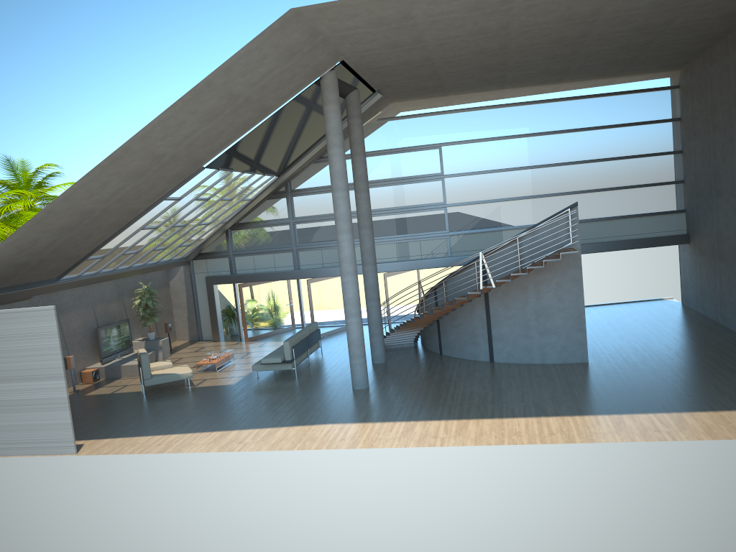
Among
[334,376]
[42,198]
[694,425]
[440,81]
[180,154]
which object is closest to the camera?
[694,425]

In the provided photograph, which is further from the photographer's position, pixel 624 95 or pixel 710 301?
pixel 624 95

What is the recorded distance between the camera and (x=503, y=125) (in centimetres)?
1934

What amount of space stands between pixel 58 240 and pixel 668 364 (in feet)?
42.9

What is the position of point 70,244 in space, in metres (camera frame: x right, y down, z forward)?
(-6.38, -0.69, 13.68)

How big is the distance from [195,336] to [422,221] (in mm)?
9192

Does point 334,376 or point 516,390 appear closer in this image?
point 516,390

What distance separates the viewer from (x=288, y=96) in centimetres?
1349

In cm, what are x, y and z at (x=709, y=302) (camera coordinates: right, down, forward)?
(955, 73, 1786)

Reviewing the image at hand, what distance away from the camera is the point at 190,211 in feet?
55.3

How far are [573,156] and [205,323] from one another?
13433mm

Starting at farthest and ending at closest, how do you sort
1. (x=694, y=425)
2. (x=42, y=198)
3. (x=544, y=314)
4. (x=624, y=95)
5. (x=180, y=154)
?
(x=42, y=198) → (x=624, y=95) → (x=544, y=314) → (x=180, y=154) → (x=694, y=425)

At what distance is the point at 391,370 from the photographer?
51.0 feet

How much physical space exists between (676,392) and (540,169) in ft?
30.8

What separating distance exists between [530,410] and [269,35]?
7905 mm

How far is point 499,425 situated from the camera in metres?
10.9

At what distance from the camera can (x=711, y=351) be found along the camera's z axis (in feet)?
46.9

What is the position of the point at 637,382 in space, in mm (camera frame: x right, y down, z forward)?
(5314, 2107, 12582)

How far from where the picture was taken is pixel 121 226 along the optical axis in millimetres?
14611

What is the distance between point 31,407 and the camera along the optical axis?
1175cm

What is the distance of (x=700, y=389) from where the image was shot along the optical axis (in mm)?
11761

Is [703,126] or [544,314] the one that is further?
[703,126]

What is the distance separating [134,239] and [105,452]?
6.19 meters
